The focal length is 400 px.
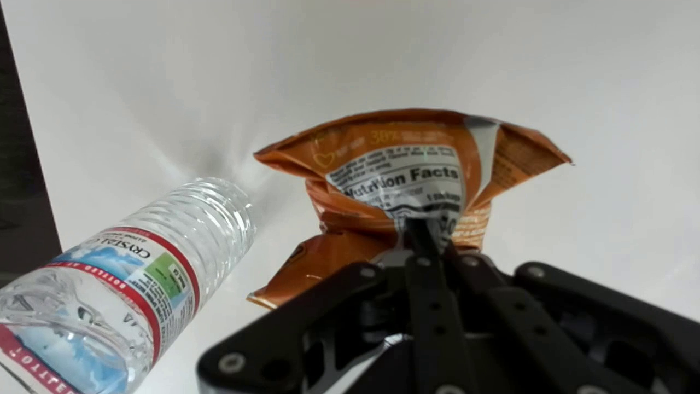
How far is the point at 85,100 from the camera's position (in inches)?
10.94

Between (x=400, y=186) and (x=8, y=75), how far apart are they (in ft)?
2.561

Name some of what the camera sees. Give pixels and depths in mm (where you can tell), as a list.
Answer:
- orange-brown packet [404,158]: 143 mm
- clear bottle [136,273]

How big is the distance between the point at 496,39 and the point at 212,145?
0.195 meters

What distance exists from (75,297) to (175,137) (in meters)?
0.159

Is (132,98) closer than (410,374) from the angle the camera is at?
No

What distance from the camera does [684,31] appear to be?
0.224 metres

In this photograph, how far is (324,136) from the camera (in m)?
0.151

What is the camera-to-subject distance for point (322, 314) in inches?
3.93

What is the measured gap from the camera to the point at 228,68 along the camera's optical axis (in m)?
0.259

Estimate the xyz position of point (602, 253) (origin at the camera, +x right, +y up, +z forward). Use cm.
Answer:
(16.9, -3.6, 27.2)

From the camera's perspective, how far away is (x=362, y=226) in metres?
0.160

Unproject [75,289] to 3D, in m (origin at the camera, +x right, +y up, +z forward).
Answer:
(-0.100, -0.032, 0.145)

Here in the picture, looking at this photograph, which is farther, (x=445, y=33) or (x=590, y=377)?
(x=445, y=33)

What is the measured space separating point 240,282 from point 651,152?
0.295m

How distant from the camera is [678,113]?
23.8 cm

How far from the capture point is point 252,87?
0.262 meters

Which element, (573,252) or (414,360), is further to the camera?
(573,252)
